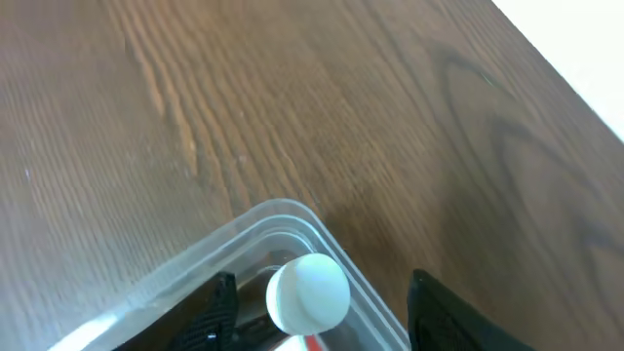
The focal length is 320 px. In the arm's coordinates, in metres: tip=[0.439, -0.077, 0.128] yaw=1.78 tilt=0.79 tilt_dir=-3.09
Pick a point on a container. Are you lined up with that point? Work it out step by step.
Container: at (235, 244)
Going straight down, the gripper lands at: (282, 283)
Offset right in the picture: about -0.035 m
Offset up in the picture: about 0.027 m
Picture right, in the arm's axes = (cos(yaw), sin(yaw)) = (cos(1.78), sin(1.78)) = (-0.208, 0.978)
Picture up, in the arm's axes = (-sin(yaw), cos(yaw)) = (-0.978, -0.208)
Move = offset right * picture right + offset up * picture up = -0.035 * (-0.208, 0.978) + 0.027 * (-0.978, -0.208) = (-0.019, -0.040) m
Goal = tip + move = (0.439, -0.077) + (-0.019, -0.040) = (0.420, -0.117) m
Length of the move = sqrt((-0.019)^2 + (-0.040)^2) = 0.044 m
Lined up (within 0.02 m)? 0.044 >= 0.02, so no
